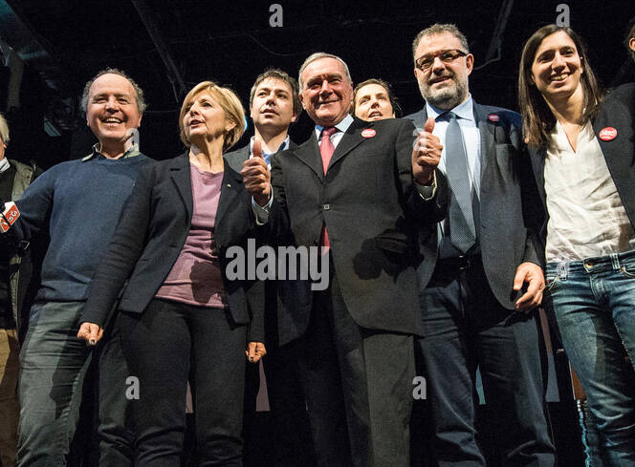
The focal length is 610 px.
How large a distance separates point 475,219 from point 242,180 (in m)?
0.82

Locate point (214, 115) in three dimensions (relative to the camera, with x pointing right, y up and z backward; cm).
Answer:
(-38, 42, -227)

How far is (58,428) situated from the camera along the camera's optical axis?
2.00m

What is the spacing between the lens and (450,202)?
218cm

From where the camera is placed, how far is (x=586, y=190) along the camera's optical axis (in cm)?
203

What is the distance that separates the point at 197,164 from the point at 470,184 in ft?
3.22

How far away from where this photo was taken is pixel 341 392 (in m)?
1.84

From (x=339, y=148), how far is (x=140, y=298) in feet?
2.69

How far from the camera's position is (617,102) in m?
2.07

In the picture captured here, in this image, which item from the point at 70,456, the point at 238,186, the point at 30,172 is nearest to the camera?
the point at 238,186

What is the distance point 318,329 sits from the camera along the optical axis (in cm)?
187

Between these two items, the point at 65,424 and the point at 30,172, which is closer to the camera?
the point at 65,424

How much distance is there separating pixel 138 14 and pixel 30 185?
3.74 m

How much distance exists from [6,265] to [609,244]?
2252 mm

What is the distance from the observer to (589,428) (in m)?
2.69

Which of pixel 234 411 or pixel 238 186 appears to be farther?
pixel 238 186

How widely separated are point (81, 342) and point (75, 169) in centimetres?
75

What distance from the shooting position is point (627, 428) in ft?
5.93

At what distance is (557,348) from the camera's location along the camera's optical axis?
16.5 ft

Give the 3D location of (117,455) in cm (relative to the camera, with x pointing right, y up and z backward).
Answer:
(-69, -76, -196)

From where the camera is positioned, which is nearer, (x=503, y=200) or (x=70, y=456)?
(x=503, y=200)

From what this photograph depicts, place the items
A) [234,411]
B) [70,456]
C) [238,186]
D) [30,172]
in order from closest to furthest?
1. [234,411]
2. [238,186]
3. [30,172]
4. [70,456]

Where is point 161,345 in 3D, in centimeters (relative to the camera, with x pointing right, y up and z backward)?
(-50, -36, -188)
